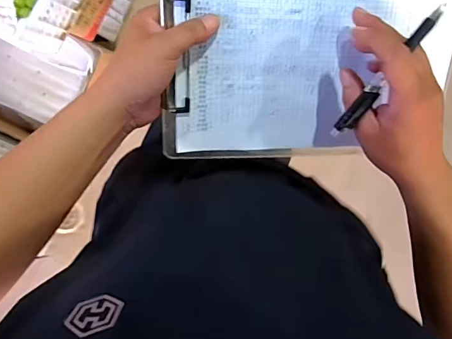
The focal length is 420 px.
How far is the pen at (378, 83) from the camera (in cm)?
37.2
